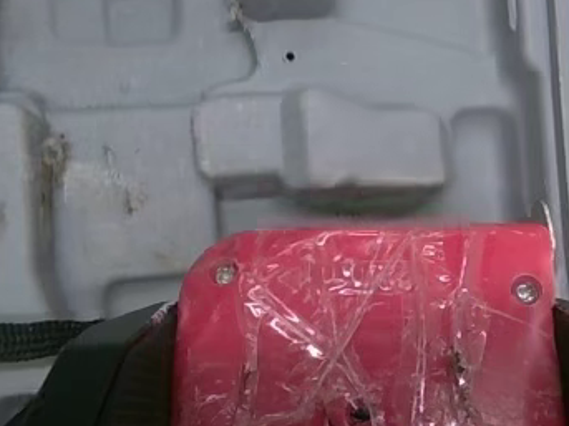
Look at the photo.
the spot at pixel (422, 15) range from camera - 136 millimeters
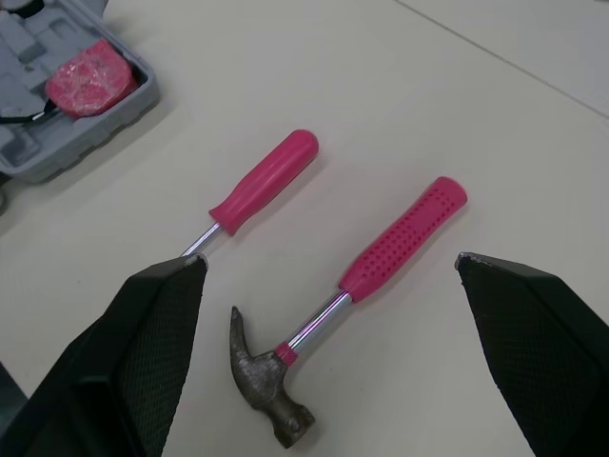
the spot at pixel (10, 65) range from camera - 288 millimeters
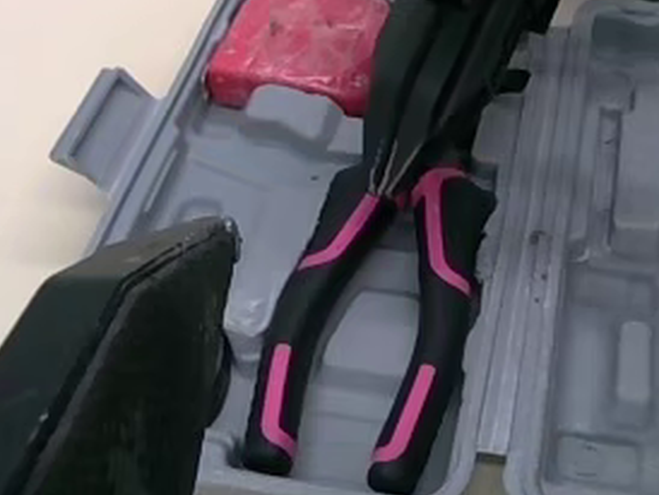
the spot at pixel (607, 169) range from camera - 291 millimeters
